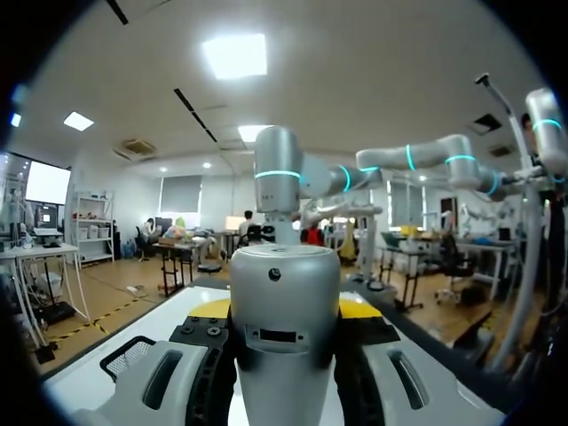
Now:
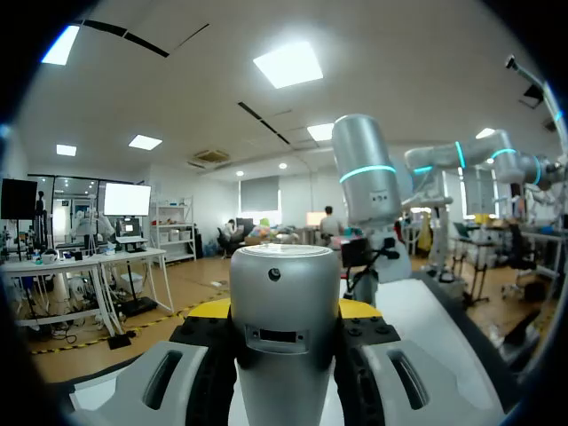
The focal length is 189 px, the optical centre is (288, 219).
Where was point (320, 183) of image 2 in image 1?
[243, 186]
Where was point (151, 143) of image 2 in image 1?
[83, 123]
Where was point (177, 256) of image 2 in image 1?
[95, 255]
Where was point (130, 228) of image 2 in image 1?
[48, 218]
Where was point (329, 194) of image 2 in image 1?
[250, 199]
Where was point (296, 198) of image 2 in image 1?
[217, 200]
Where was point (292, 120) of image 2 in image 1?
[224, 116]
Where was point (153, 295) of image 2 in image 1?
[70, 299]
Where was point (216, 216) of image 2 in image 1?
[136, 214]
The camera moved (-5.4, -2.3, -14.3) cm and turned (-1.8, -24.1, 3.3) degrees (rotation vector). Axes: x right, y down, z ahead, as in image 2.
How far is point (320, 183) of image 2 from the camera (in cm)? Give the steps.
Same point in image 1: (243, 186)
Lens distortion: small
Corrected for the turn = (243, 186) rotated by (1.8, 24.1, -3.3) degrees = (322, 181)
Parallax in x = 322 − 320 = 2 px, too small to triangulate
Depth ≈ 519.7 cm
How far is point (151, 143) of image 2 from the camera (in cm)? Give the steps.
Same point in image 1: (83, 123)
Lens distortion: too large to triangulate
Depth ≈ 273.9 cm
